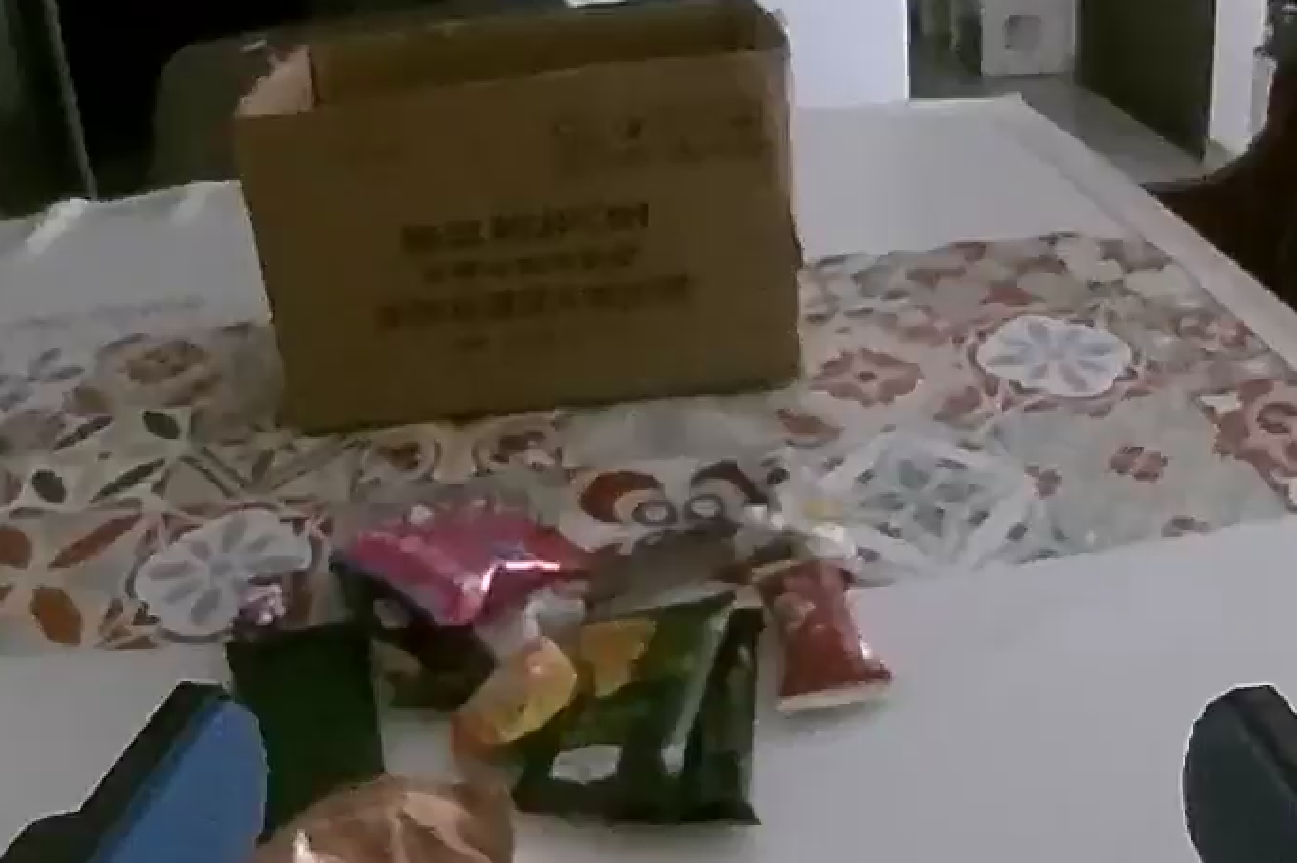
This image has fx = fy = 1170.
(1) Quick one: the cardboard box at (553, 203) wider than 110 mm?
A) No
B) Yes
Solution: B
(2) Moving the cardboard box at (553, 203) horizontally to reach the dark green packet at (302, 682): right or left?
A) right
B) left
Solution: B
(3) Does moving the copper foil packet at (385, 862) to where the cardboard box at (553, 203) is mean moving it farther from the camera or closer to the camera?
A) closer
B) farther
Solution: B
(4) To reach the copper foil packet at (385, 862), which vertical direction in the picture must the dark green packet at (302, 682) travel?
A) up
B) down
Solution: B
(5) Hey, in this wrist-cam shot, is the dark green packet at (302, 682) down or up from the cardboard box at (553, 203)?
A) up
B) down
Solution: B
